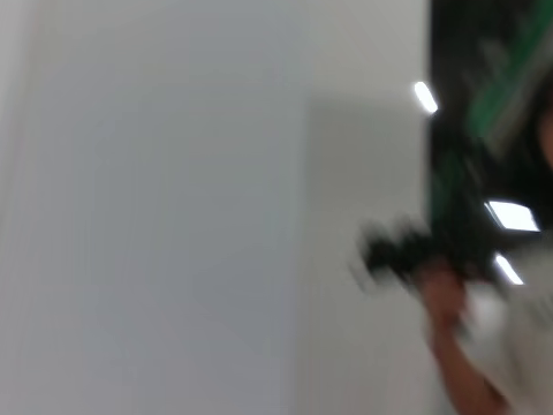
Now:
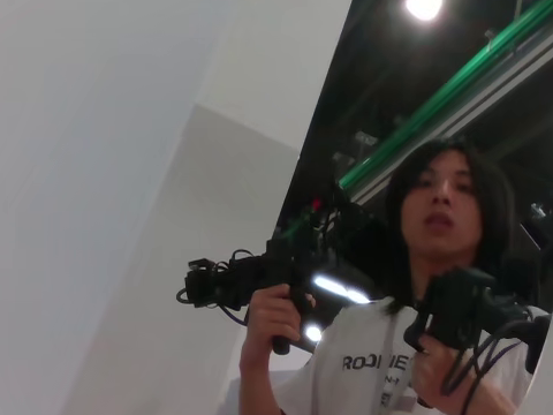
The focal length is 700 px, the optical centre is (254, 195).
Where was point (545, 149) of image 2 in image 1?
out of view
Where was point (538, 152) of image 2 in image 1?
out of view
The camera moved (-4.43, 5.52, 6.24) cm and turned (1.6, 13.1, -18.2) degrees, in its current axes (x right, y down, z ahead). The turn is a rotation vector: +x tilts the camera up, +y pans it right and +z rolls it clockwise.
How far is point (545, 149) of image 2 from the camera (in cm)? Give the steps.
In image 1: out of view, so can't triangulate
Estimated depth ≈ 340.9 cm
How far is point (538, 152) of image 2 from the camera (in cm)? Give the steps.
In image 1: out of view, so can't triangulate
Estimated depth ≈ 343.7 cm
